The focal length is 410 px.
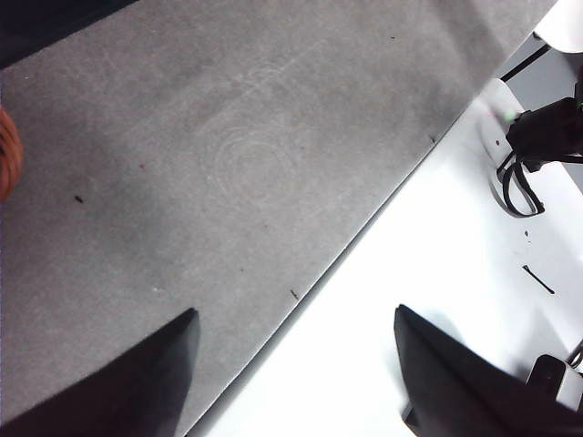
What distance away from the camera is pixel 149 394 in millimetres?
89

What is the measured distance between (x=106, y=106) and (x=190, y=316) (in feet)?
0.684

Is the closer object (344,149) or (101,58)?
(101,58)

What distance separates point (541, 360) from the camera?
429 mm

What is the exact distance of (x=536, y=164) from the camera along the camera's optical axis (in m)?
0.465

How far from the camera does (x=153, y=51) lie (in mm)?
291

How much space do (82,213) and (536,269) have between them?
448 millimetres

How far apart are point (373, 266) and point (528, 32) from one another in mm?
408

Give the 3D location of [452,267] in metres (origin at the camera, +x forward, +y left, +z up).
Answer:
(0.397, -0.147, -0.046)

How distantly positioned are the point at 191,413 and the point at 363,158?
0.791 feet

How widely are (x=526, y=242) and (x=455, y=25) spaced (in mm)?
255

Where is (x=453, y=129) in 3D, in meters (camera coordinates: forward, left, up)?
(0.433, -0.162, 0.093)

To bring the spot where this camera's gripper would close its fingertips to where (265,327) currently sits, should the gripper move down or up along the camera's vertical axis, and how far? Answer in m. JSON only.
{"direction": "down", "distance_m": 0.048}

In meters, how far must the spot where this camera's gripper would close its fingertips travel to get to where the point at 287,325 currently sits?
0.190

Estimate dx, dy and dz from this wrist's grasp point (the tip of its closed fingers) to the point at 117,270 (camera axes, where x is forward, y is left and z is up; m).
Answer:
(0.134, 0.113, -0.002)

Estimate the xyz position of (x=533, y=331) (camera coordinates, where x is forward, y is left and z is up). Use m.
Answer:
(0.440, -0.248, -0.119)

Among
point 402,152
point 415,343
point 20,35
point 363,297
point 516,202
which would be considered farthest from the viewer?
point 516,202

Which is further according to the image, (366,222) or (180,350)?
(366,222)

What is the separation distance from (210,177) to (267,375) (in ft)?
0.478

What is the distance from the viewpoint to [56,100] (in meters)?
0.256

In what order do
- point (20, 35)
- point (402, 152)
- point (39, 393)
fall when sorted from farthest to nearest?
point (402, 152), point (20, 35), point (39, 393)

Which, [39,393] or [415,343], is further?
[39,393]

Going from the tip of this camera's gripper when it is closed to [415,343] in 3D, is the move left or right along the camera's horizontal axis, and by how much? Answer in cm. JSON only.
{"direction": "right", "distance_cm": 2.7}

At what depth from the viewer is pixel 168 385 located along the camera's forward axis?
0.097 meters

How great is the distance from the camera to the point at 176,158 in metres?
0.286

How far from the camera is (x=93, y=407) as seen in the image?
0.240 ft

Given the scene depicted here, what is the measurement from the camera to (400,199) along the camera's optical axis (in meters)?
0.382
